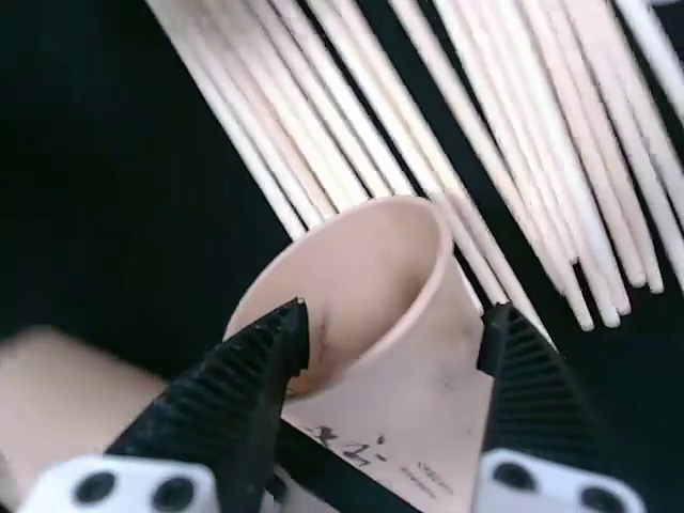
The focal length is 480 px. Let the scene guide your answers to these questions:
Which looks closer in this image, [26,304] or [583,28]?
[583,28]

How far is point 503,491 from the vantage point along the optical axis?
0.074 meters

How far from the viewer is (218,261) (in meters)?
0.181

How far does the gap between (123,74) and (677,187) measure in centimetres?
19.0

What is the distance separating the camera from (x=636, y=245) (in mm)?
177

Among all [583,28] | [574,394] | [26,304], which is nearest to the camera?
[574,394]

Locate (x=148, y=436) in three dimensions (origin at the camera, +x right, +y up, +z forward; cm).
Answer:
(-3.4, -3.3, 8.8)

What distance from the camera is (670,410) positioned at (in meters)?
0.208

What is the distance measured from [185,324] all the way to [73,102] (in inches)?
3.48

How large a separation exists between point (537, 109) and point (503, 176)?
24 millimetres

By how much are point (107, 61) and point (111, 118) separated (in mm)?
18

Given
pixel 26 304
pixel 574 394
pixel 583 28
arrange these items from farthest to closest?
pixel 26 304 > pixel 583 28 > pixel 574 394

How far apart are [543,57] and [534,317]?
0.094m

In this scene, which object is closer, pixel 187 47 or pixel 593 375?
pixel 187 47

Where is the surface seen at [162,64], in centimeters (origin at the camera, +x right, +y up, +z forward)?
(-5.6, 6.0, 15.7)

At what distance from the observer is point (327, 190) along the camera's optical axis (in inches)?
6.70

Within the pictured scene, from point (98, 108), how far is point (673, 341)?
231mm

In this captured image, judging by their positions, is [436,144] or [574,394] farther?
[436,144]

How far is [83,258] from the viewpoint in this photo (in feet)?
0.592

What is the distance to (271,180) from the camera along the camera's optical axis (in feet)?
0.555

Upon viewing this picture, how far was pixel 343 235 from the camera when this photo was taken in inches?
6.73

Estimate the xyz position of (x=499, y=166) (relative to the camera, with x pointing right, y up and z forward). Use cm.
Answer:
(5.6, 2.9, 16.6)

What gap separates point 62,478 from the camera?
0.246 ft
